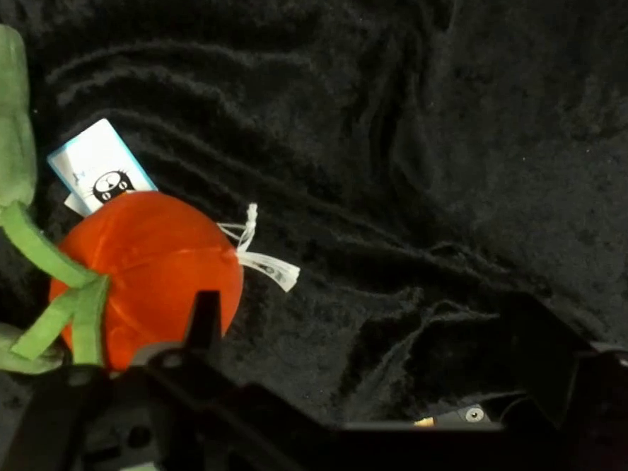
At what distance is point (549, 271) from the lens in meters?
0.274

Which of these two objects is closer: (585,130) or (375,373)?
(585,130)

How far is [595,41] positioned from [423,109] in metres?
0.076

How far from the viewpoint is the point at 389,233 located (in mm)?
251

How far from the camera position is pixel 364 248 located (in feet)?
0.829

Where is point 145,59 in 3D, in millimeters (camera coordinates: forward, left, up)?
(213, 71, 74)

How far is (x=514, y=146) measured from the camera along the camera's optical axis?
9.76 inches

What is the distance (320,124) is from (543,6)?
0.103 m

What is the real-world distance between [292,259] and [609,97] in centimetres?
15.9

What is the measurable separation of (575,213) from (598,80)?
62 millimetres

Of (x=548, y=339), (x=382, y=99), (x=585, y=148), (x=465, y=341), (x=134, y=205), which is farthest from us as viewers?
(x=465, y=341)

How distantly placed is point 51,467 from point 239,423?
0.031m

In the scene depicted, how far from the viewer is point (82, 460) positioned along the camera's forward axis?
0.084 meters

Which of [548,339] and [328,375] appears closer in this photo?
[548,339]

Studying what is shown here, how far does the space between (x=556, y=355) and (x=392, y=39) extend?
0.476ft

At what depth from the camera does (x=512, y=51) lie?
0.232 meters

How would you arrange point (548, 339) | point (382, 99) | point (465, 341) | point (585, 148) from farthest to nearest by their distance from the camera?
point (465, 341) → point (585, 148) → point (382, 99) → point (548, 339)

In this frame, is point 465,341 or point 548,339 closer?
point 548,339

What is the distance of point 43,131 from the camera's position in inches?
8.54

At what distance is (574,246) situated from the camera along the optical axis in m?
0.271

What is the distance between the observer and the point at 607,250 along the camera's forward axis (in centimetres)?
27.3

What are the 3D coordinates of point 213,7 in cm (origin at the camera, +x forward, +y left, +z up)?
(21.0, 4.1, 9.4)

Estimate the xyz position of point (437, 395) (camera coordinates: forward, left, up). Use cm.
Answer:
(28.3, -6.5, -8.5)
